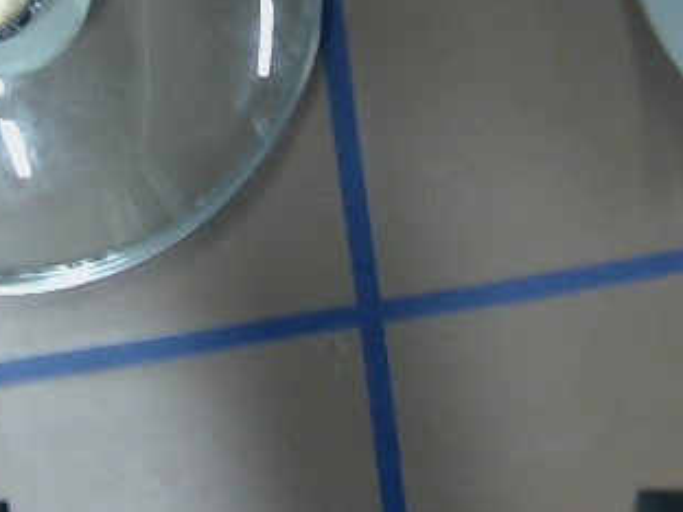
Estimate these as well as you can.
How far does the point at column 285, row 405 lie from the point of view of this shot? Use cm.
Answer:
42.0
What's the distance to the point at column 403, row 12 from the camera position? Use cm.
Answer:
39.0
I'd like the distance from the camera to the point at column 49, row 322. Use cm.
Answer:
39.6
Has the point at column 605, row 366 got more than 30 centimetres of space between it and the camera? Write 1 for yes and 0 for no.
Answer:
1
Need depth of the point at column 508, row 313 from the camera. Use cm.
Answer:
42.6
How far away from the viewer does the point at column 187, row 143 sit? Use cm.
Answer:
38.7
